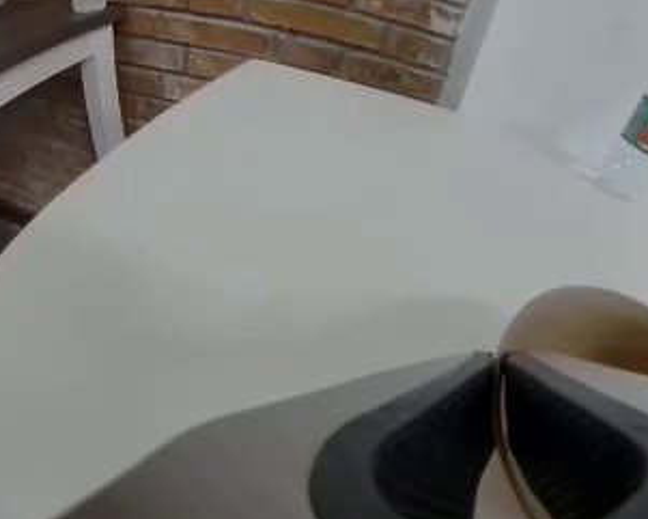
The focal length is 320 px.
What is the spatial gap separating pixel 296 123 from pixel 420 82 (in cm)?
32.8

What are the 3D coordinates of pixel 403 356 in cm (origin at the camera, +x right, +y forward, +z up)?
(3.2, 14.0, -4.3)

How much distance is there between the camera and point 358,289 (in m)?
0.162

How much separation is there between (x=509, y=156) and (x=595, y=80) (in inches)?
6.33

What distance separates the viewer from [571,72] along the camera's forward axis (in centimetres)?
24.5

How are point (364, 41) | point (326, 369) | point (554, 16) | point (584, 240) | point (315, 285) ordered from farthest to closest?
point (364, 41)
point (554, 16)
point (584, 240)
point (315, 285)
point (326, 369)

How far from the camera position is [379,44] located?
44.7 centimetres

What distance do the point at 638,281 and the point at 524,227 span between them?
0.103 metres

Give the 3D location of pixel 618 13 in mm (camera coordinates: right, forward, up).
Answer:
(286, 179, 265)

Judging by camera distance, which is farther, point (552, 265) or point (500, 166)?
point (500, 166)

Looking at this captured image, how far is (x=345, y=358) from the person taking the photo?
0.458ft

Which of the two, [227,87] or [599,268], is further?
[227,87]

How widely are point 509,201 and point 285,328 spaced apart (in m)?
0.185

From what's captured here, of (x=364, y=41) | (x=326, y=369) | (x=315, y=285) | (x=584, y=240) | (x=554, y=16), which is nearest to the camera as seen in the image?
(x=326, y=369)

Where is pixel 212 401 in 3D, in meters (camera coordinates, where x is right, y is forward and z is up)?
(-0.043, 0.127, -0.051)

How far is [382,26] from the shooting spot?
0.427 metres

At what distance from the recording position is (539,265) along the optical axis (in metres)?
0.175

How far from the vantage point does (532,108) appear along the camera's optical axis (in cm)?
29.2

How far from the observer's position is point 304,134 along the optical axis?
252 millimetres

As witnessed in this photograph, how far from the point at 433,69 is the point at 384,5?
0.131 m

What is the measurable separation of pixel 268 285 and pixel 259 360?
0.119 feet

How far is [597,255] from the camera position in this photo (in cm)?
18.2

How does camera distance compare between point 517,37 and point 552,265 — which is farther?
point 517,37
